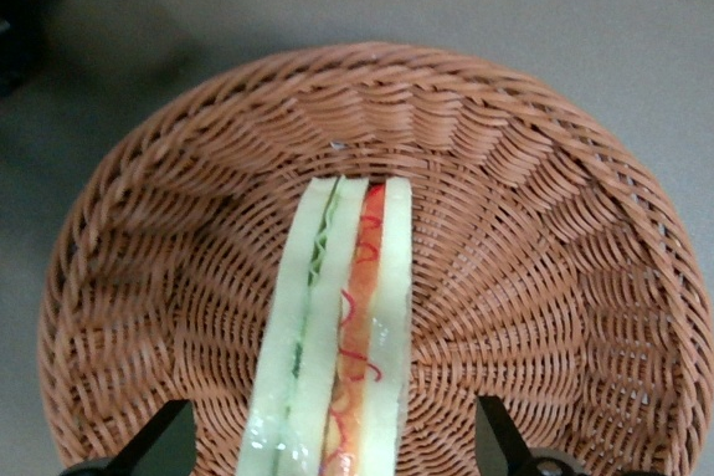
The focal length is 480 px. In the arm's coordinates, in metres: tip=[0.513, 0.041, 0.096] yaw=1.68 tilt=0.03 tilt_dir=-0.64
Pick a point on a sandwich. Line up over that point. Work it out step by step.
Sandwich: at (335, 356)
Going straight down, the gripper lands at: (365, 404)
Offset right in the picture ≈ -0.011 m
Offset up in the picture ≈ 0.013 m
Picture right, in the arm's axes = (cos(yaw), sin(yaw)) = (cos(1.68), sin(1.68)) = (-0.109, 0.994)
Picture up, in the arm's axes = (-sin(yaw), cos(yaw)) = (-0.994, -0.109)
Move = offset right · picture right + offset up · picture up = -0.011 · (-0.109, 0.994) + 0.013 · (-0.994, -0.109) = (-0.012, -0.012) m
Target = tip + move = (0.513, 0.041) + (-0.012, -0.012) = (0.501, 0.029) m
Length of the move = √((-0.012)² + (-0.012)²) = 0.017 m
Lined up already (within 0.02 m)? 0.017 < 0.02, so yes
